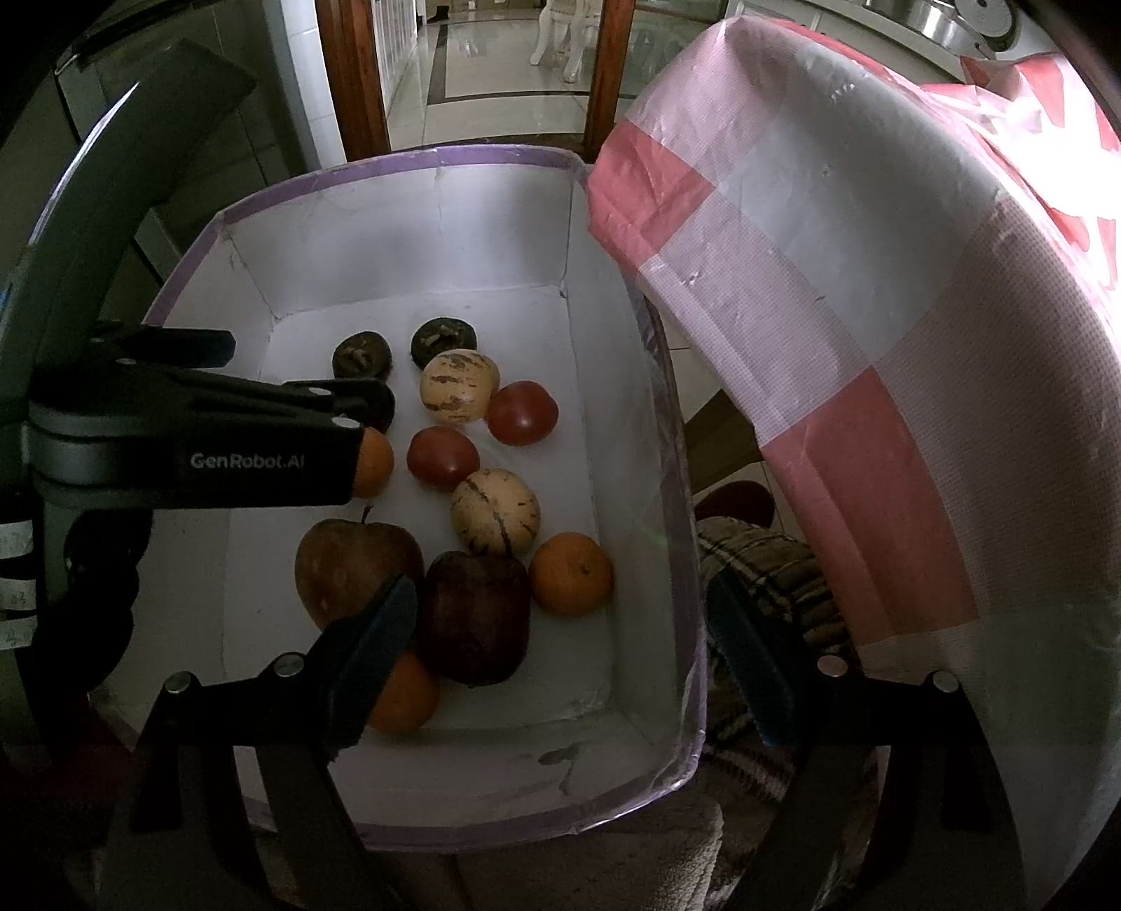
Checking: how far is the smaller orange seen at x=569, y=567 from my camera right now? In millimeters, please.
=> Around 190 mm.
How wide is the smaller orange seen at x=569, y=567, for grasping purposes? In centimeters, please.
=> Around 4 cm.
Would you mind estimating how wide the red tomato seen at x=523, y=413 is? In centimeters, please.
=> Around 4 cm.
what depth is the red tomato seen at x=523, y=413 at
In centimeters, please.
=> Around 23 cm.
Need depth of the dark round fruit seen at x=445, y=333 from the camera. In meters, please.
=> Around 0.24 m.
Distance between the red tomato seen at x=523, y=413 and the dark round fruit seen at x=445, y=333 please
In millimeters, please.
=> Around 73 mm.
